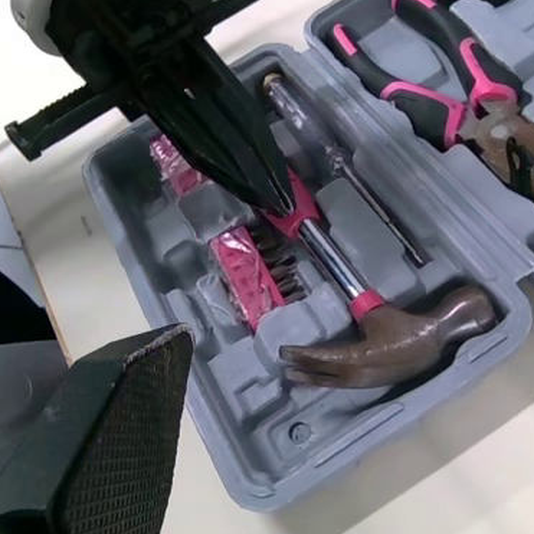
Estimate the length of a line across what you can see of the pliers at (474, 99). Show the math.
Physical size ≈ 4.8 cm
Edge pixels: (430, 143), (506, 68)
Size in the image = √((506 − 430)² + (143 − 68)²) = 107 px
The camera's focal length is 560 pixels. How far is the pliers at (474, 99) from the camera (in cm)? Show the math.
Depth = focal length × physical size ÷ size in the image = 560 × 4.8 ÷ 107 = 25.1 cm
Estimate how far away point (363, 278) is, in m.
0.21
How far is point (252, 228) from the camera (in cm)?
24.0
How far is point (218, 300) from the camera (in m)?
0.23
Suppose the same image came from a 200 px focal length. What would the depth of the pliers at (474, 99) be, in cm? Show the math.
Depth = focal length × physical size ÷ size in the image = 200 × 4.8 ÷ 107 = 9.0 cm
